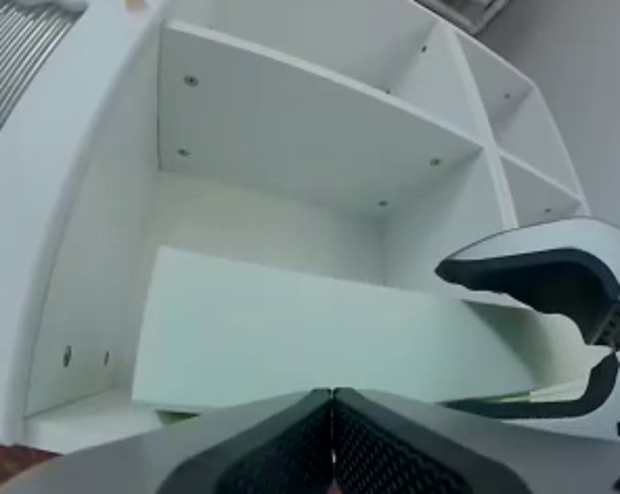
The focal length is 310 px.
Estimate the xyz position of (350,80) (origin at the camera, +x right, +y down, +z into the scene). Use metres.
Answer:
(0.041, -0.173, 0.303)

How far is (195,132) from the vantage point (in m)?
0.371

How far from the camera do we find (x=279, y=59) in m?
0.274

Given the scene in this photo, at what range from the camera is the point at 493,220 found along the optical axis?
339 mm

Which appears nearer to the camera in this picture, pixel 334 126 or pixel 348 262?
pixel 334 126

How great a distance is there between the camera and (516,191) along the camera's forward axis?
44.8cm

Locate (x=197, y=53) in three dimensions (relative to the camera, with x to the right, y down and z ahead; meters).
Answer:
(-0.108, -0.182, 0.265)

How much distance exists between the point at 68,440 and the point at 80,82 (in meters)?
0.215

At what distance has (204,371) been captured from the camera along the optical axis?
0.117 meters

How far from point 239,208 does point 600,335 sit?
0.445 metres

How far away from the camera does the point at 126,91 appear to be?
212 millimetres

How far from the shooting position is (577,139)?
0.785m

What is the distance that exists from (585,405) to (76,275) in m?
0.286

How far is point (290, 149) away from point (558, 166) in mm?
533

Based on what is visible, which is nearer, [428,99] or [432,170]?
[432,170]

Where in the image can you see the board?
[290, 327]

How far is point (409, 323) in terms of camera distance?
0.146 metres

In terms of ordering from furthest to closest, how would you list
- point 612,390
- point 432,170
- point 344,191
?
point 344,191 > point 432,170 > point 612,390
